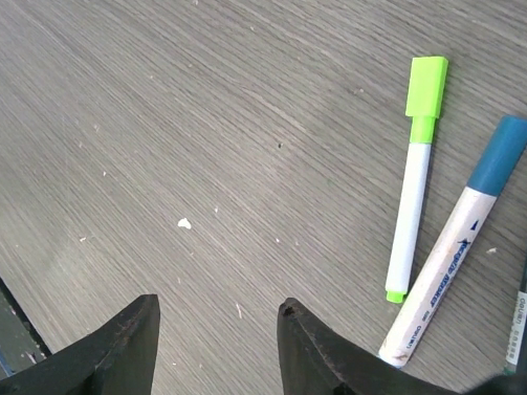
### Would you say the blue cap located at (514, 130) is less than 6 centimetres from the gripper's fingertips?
No.

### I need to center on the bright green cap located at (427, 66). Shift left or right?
Right.

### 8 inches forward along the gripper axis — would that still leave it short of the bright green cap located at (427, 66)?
No.

